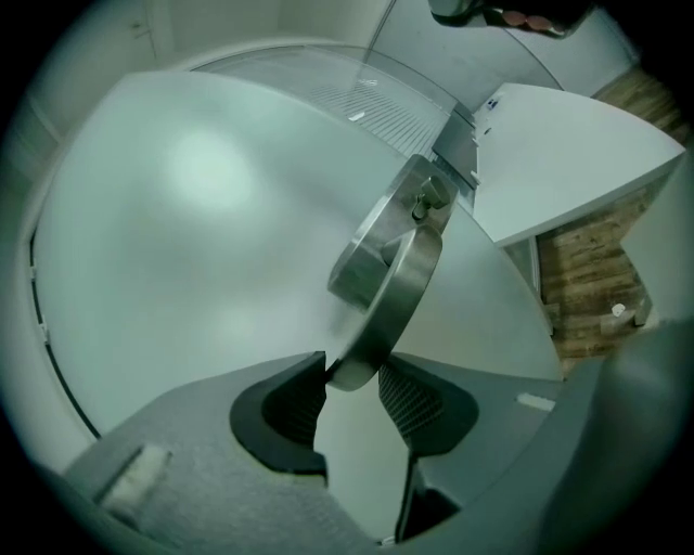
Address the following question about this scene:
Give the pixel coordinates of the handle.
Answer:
(396,271)

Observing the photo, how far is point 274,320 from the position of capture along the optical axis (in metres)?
0.258

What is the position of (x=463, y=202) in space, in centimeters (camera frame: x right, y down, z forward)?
(41.5, -26.4, 49.5)

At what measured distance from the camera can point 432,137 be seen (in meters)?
0.545

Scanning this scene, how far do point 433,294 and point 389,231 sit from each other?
0.298 meters

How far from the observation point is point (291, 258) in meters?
0.288

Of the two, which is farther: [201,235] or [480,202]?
[480,202]

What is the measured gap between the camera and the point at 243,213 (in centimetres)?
27.3

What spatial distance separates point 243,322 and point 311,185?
304 millimetres

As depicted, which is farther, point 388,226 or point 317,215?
point 317,215

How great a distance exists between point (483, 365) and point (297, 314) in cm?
54.9

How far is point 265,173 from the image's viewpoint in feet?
0.983

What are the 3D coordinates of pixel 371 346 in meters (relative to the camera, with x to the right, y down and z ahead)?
(0.011, 0.035, 0.076)

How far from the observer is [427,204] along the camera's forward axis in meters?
0.128

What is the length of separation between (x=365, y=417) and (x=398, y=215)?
0.351 meters

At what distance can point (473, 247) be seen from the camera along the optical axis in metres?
0.444

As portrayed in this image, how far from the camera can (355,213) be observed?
1.135ft

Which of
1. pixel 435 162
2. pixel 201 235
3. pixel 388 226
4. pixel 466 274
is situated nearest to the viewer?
pixel 388 226
